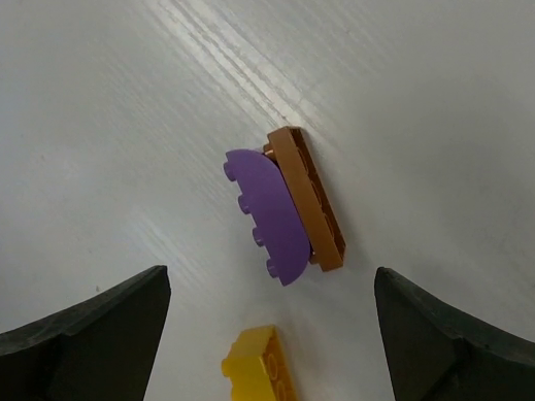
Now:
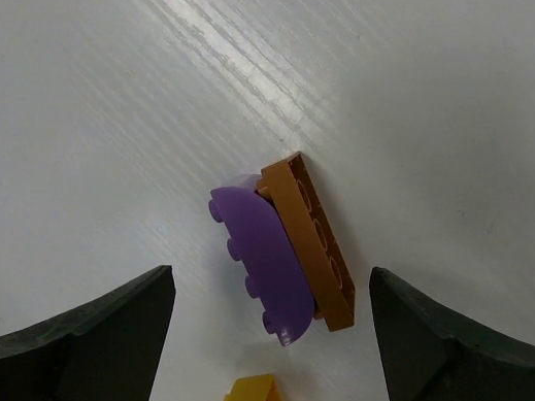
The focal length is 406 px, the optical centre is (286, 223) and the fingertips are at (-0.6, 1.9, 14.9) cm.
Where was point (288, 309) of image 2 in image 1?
[288, 255]
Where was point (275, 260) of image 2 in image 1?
[279, 212]
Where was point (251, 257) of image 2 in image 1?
[259, 210]
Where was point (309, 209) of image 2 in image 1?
[307, 172]
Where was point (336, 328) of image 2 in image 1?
[328, 269]
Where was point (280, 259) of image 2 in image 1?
[283, 211]
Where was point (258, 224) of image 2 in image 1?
[265, 180]
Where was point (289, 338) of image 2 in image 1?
[288, 280]
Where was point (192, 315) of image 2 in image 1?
[204, 273]
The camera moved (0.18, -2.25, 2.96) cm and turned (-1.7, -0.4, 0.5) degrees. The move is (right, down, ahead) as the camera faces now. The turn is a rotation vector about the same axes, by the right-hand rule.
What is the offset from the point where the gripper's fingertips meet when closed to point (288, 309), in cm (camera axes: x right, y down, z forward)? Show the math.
Match in image 1: (288, 255)
Lens distortion: small
With the camera's turn undone = (288, 255) rotated by (1.7, 0.4, -0.5) degrees = (291, 243)
Disparity in y = 243 − 309 = -66 px
Pixels from centre = 243 − 223 = 20 px
Depth = (focal length × move down − pixels from centre × move ahead) / disparity = (406 × (-2.25) − 20 × 2.96) / (-66) = (-913.5 − 59.2) / (-66) = -972.7 / (-66) = 14.7 cm
Right of the camera = (x − centre x) × depth / focal length = (288 − 286) × 14.7 / 406 = 0.1 cm
Down from the camera = (y − centre y) × depth / focal length = (309 − 223) × 14.7 / 406 = 3.1 cm
Offset = (right, down, depth) − fingertips = (0.1, 3.1, 14.7) − (-0.6, 1.9, 14.9) = (0.7, 1.2, -0.2) cm
Between the fingers? yes
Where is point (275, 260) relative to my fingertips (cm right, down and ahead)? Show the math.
Match in image 1: (279, 212)
Lens distortion: small
With the camera's turn undone = (279, 212) rotated by (1.7, 0.4, -0.5) degrees = (282, 200)
Disparity in y = 200 − 260 = -60 px
Pixels from centre = 200 − 223 = -23 px
Depth = (focal length × move down − pixels from centre × move ahead) / disparity = (406 × (-2.25) − (-23) × 2.96) / (-60) = (-913.5 − (-68.08)) / (-60) = -845.42 / (-60) = 14.1 cm
Right of the camera = (x − centre x) × depth / focal length = (275 − 286) × 14.1 / 406 = -0.4 cm
Down from the camera = (y − centre y) × depth / focal length = (260 − 223) × 14.1 / 406 = 1.3 cm
Offset = (right, down, depth) − fingertips = (-0.4, 1.3, 14.1) − (-0.6, 1.9, 14.9) = (0.2, -0.6, -0.8) cm
Between the fingers? maybe
